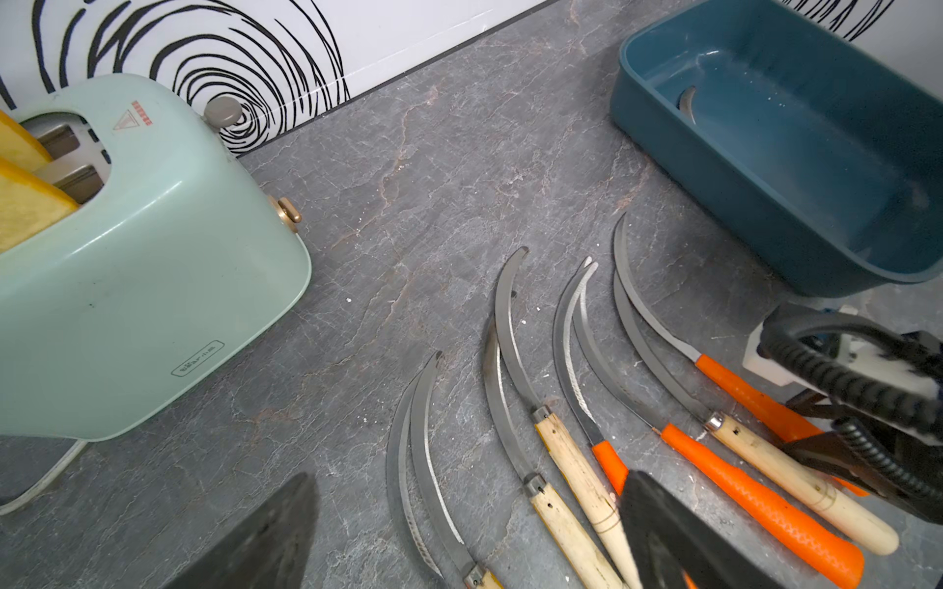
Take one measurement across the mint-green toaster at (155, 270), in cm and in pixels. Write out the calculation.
Physical span: about 23.2 cm
Edge pixels: (155, 82), (155, 413)
Apparent span = 413 - 82 = 331 px
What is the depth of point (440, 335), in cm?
32.0
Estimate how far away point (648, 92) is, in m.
0.347
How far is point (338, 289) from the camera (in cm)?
33.7
